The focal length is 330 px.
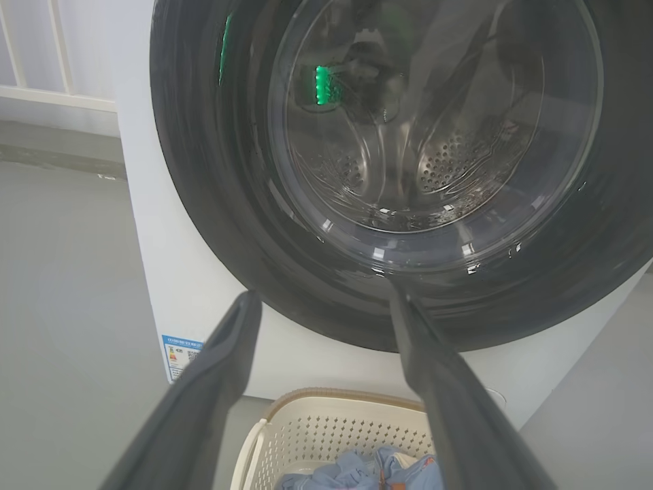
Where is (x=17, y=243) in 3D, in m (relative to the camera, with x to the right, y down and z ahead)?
(-0.798, -0.005, 0.859)

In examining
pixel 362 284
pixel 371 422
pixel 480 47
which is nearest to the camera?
pixel 480 47

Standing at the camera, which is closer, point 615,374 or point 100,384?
point 100,384

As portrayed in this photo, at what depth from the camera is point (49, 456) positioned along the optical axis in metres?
0.442

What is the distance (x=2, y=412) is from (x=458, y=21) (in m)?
0.778

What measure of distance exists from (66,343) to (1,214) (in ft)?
2.104

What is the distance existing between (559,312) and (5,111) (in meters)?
2.035

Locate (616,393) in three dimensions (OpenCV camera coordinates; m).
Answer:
(0.634, 0.323, 0.678)

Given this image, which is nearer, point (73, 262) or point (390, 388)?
point (390, 388)

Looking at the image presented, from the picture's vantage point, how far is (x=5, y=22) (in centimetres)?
116.4

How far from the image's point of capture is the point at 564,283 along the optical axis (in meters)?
0.333

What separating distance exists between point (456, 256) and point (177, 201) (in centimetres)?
32.5

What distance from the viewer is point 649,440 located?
0.580 m

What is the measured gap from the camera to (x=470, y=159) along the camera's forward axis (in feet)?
1.182

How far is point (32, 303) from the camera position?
0.686m

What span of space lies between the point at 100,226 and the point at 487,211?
1.029 meters

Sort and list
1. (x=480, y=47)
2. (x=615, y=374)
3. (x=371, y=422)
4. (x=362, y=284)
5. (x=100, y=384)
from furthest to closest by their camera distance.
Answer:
(x=615, y=374) → (x=100, y=384) → (x=371, y=422) → (x=362, y=284) → (x=480, y=47)

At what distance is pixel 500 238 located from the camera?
1.212 feet

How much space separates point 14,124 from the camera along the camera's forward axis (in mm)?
1441

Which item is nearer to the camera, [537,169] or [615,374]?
[537,169]

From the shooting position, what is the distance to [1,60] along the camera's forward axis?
123.8 centimetres

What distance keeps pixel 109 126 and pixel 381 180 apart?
150.1 cm

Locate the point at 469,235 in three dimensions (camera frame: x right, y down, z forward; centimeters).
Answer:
(16.8, -1.1, 39.1)
